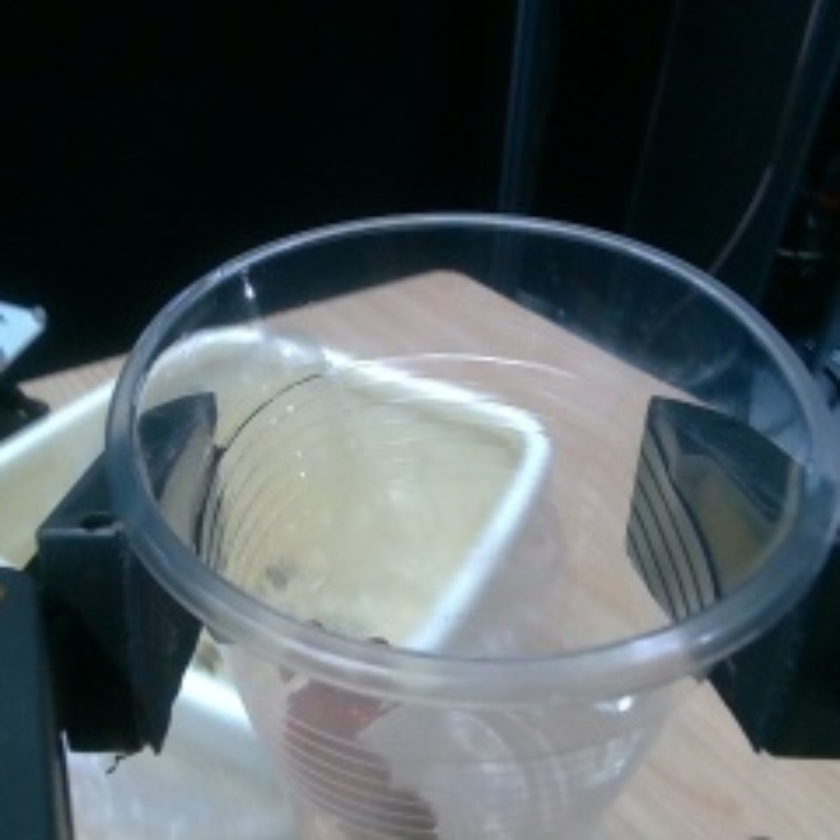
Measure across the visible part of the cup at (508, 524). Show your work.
True size ≈ 6.4 cm
Endpoints: (124, 524), (834, 524)
Apparent size = 834 − 124 = 710 px
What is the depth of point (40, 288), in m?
1.14
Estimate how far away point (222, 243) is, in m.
1.31
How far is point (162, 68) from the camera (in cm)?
110.1
